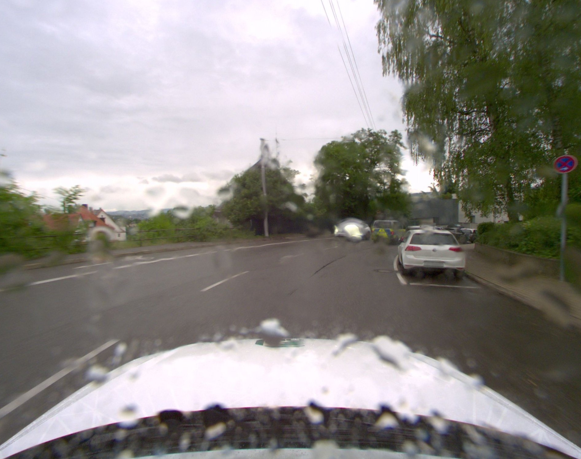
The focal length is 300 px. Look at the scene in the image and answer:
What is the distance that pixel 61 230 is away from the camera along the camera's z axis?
12.1 metres

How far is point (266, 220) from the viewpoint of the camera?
2621cm

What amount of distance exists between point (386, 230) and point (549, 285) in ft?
55.6

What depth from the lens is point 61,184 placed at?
12.1 metres

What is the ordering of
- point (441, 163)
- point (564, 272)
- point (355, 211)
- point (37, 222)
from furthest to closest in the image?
point (355, 211) → point (441, 163) → point (37, 222) → point (564, 272)

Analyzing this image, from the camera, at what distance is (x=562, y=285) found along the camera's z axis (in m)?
7.11

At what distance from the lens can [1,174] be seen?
10725mm

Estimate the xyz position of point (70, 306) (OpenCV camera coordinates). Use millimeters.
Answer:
(-3965, 1378, 5174)

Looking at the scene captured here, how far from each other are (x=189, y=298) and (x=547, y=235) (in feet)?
31.8

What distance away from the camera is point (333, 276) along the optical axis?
353 inches

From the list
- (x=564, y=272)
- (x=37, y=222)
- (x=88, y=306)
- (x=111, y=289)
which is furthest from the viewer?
(x=37, y=222)

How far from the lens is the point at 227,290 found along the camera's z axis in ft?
22.2

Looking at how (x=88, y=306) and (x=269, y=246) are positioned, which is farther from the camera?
(x=269, y=246)

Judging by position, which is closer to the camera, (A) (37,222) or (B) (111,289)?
(B) (111,289)

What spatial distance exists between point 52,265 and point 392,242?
21130mm

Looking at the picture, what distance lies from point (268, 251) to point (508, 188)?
38.4 feet

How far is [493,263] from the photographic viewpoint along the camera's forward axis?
11.3 m

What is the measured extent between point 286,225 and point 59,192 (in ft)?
66.7

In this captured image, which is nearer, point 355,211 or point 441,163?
point 441,163

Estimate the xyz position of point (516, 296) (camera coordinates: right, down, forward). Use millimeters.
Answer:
(4787, 1394, 6604)

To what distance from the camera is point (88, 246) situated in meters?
12.8

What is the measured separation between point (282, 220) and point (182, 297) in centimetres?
2343

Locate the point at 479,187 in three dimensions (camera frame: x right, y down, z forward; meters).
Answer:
(8.72, -1.92, 14.24)
